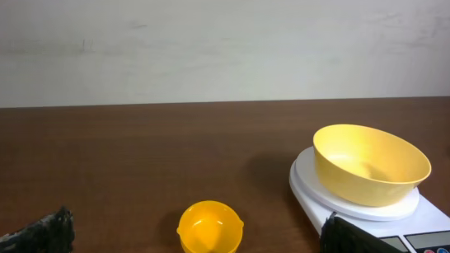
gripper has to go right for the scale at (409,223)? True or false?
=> True
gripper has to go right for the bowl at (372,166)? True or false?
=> True
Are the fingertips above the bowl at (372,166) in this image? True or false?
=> False
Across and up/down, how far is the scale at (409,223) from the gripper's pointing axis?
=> 229 mm to the right, 145 mm down
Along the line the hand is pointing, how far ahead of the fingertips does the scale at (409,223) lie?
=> Approx. 148 mm
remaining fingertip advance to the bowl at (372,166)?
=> Approx. 223 mm
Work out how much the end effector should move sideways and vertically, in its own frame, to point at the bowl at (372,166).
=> 224 mm to the right, 119 mm down
